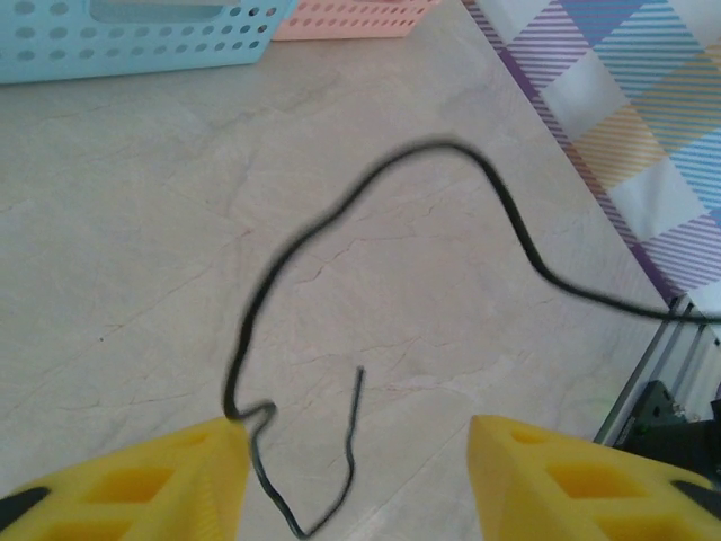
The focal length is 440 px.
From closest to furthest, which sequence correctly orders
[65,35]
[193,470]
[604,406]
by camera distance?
[193,470] → [65,35] → [604,406]

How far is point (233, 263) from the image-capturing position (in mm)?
270

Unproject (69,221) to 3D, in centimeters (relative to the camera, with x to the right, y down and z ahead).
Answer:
(-15.0, -2.7, 23.0)

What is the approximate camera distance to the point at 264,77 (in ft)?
1.141

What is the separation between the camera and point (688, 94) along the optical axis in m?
0.536

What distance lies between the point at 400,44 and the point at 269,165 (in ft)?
0.849

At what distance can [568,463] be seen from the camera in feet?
0.231

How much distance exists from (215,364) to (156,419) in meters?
0.040

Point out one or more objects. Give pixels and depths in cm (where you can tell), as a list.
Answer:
- cable (339,214)
- blue basket (134,44): 25.8 cm

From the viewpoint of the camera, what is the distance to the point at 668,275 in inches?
24.19

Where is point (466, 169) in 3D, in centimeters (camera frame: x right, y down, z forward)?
(11.4, -10.3, 44.6)

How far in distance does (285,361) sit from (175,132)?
0.538ft

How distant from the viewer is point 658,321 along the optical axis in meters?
0.532

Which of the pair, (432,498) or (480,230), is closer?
(432,498)

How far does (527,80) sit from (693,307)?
0.398 metres

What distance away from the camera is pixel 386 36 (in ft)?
1.516

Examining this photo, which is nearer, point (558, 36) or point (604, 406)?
point (604, 406)

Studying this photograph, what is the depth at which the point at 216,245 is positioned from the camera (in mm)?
270
